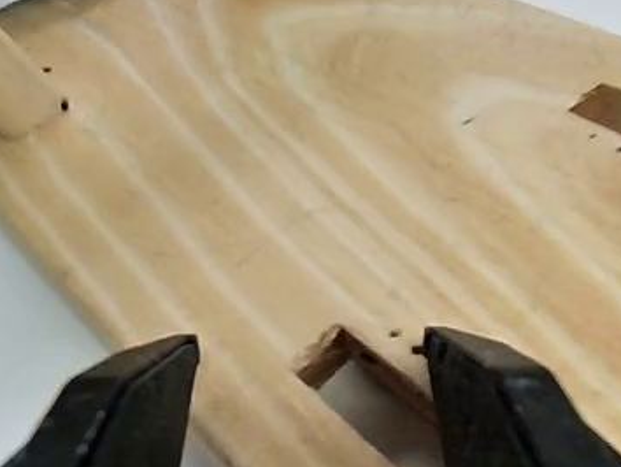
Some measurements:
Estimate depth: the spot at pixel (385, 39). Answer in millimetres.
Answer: Depth: 176 millimetres.
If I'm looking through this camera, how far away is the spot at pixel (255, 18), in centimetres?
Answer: Close to 19.8 centimetres.
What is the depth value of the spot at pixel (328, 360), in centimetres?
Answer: It's 11.2 centimetres away.
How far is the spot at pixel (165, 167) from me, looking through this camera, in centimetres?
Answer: Its depth is about 15.5 centimetres.
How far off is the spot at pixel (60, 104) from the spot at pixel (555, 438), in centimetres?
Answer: It's about 17.3 centimetres.
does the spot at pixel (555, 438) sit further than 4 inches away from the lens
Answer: no
